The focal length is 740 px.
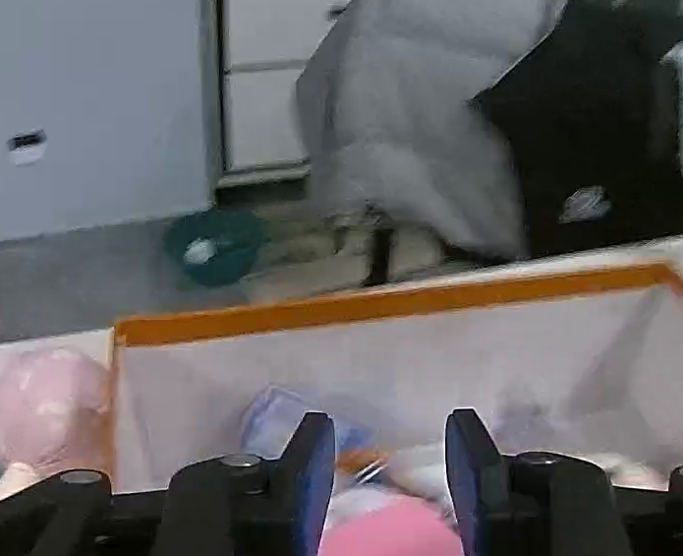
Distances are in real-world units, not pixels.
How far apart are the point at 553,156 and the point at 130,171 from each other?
1.28 metres

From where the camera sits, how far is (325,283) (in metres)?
1.82

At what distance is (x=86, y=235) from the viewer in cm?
189.7

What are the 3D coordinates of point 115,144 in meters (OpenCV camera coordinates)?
(-0.575, -0.333, 1.779)

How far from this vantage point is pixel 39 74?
1603 mm

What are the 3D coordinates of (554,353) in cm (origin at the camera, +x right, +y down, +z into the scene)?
(11.8, 4.2, 39.4)

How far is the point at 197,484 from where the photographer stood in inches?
3.74

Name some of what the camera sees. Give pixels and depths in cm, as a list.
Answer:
- pink-headed mallet (44, 412): 33.7 cm

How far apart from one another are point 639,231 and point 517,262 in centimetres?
19.4

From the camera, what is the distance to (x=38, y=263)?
5.921ft

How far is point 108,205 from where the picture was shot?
1.86 metres

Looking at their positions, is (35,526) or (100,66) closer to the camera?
(35,526)

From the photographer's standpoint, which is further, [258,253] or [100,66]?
[258,253]

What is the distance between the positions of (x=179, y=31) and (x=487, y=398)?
1502mm

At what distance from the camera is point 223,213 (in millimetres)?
1924

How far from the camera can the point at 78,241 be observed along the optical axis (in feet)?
6.16

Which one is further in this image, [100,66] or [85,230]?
[85,230]

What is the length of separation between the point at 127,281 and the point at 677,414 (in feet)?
5.15
